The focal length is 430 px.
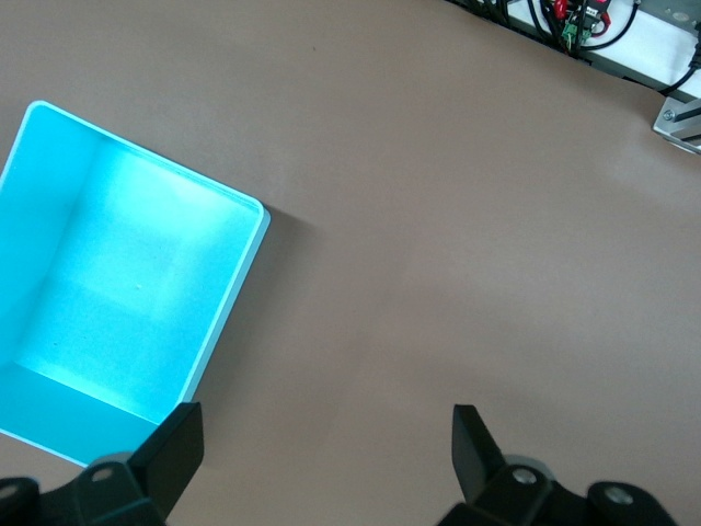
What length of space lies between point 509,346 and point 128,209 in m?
0.491

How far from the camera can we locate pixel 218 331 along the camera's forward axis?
1.589ft

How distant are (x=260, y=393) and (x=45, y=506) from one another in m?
0.439

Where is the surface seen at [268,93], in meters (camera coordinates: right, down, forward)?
(-0.099, -0.203, 0.494)

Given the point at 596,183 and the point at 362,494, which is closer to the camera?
the point at 596,183

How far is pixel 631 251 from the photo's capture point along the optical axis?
0.516m

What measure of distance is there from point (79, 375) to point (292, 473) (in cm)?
29.3

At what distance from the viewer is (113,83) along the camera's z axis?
0.490 metres

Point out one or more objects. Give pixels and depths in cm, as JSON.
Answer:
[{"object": "container", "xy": [121, 286], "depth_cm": 51.1}]

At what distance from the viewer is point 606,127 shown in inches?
19.78

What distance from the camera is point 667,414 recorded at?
53.5 centimetres

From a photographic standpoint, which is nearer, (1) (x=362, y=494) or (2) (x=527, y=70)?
(2) (x=527, y=70)

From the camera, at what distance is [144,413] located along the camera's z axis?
1.725 feet

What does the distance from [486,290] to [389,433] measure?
8.50 inches

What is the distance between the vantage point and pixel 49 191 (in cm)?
45.8

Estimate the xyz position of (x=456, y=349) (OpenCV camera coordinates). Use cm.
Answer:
(12.6, 10.0, 52.4)

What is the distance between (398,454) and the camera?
0.536 meters
